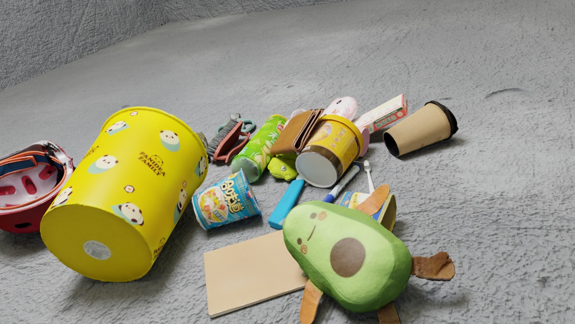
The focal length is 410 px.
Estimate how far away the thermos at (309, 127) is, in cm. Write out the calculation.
Edges: (283, 128), (369, 134)
Physical size across the line of sight ≈ 19.8 cm
Apparent size = √((369 − 283)² + (134 − 128)²) = 86 px
Distance = focal length × physical size / apparent size = 410 × 19.8 / 86 = 94.4 cm
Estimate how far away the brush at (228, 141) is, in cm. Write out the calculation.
Edges: (243, 122), (209, 158)
Physical size across the line of sight ≈ 12.6 cm
Apparent size = √((243 − 209)² + (158 − 122)²) = 50 px
Distance = focal length × physical size / apparent size = 410 × 12.6 / 50 = 103.3 cm
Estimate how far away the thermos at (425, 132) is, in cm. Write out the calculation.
Edges: (386, 147), (452, 113)
Physical size across the line of sight ≈ 16.0 cm
Apparent size = √((452 − 386)² + (147 − 113)²) = 74 px
Distance = focal length × physical size / apparent size = 410 × 16.0 / 74 = 88.6 cm
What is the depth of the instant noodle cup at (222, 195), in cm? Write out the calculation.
Edges: (193, 210), (253, 191)
Physical size across the line of sight ≈ 11.8 cm
Apparent size = √((253 − 193)² + (210 − 191)²) = 63 px
Distance = focal length × physical size / apparent size = 410 × 11.8 / 63 = 76.8 cm
